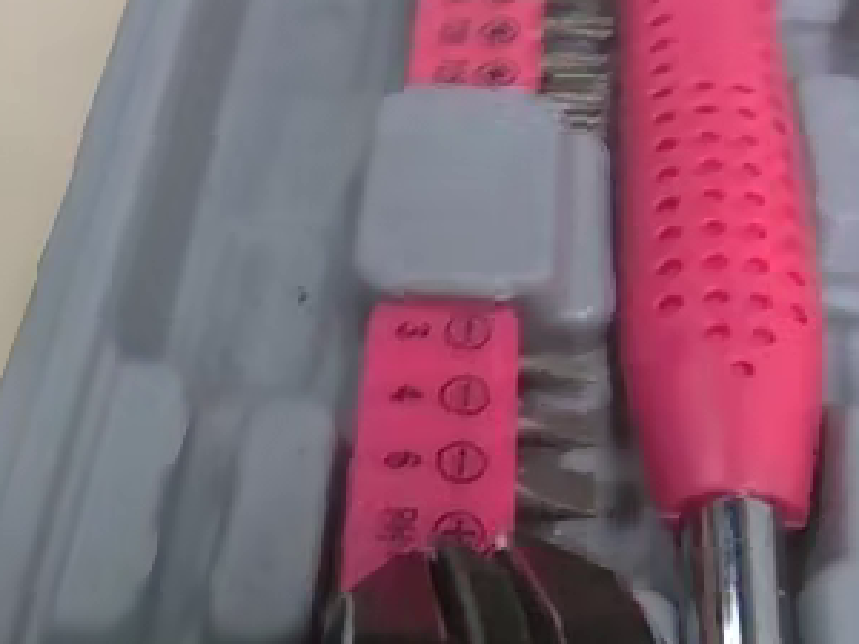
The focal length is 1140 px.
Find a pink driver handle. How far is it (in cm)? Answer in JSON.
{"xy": [708, 196], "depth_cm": 12.7}
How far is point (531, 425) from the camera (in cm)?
11.9
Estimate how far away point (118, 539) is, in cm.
11.0
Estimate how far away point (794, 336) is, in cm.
11.7
